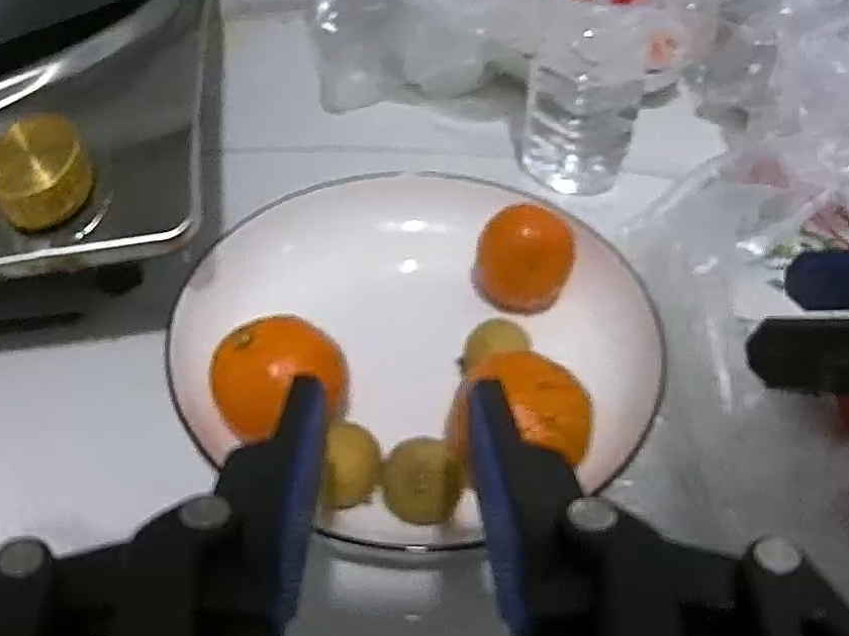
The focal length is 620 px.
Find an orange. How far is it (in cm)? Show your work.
Position in the image: (263, 354)
Edges: (212, 392), (343, 357)
Span in the image = sqrt((343 - 212)^2 + (392 - 357)^2) = 136 px
Physical span ≈ 4.2 cm
Distance = focal length * physical span / span in the image = 620 * 4.2 / 136 = 19.1 cm
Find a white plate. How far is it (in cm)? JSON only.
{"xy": [370, 258], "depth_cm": 27.2}
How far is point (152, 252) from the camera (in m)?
0.20
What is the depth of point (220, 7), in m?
0.57
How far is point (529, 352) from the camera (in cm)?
18.6
